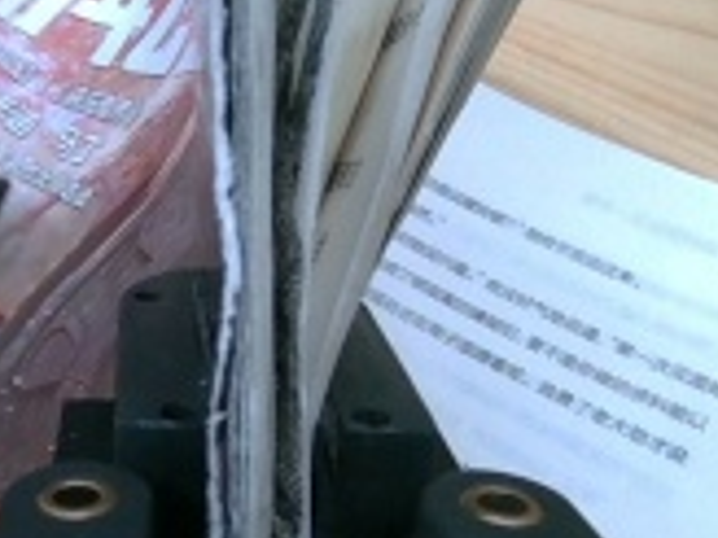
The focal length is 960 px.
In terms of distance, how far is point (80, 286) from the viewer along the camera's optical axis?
155 mm

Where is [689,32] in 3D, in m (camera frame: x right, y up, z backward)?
(0.067, 0.049, -0.222)

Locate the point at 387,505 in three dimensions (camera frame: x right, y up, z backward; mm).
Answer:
(2, -20, -80)

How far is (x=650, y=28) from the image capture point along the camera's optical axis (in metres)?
0.22

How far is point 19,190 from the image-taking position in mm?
169

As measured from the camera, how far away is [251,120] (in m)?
0.07

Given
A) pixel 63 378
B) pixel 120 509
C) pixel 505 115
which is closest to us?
pixel 120 509

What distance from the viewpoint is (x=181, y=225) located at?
0.16 m

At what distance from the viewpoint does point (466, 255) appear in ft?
0.62

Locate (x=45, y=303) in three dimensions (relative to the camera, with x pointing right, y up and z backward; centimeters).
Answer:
(-5.3, -0.6, -15.4)

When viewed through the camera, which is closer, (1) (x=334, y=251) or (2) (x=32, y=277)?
(1) (x=334, y=251)

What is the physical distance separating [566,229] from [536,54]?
0.05m

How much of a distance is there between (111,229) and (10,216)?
2.1 cm

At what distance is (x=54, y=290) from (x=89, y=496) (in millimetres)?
91

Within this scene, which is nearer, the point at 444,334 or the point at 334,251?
the point at 334,251

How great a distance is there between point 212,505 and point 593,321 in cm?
11.8

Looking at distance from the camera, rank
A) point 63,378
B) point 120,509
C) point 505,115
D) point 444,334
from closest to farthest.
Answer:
point 120,509
point 63,378
point 444,334
point 505,115

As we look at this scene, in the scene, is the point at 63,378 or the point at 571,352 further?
the point at 571,352

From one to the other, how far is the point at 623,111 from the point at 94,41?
10.8 cm

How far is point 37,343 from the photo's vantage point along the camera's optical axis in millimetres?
147

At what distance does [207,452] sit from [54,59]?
13.4 centimetres

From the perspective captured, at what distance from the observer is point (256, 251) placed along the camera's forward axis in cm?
7.0

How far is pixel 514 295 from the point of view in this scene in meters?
0.18
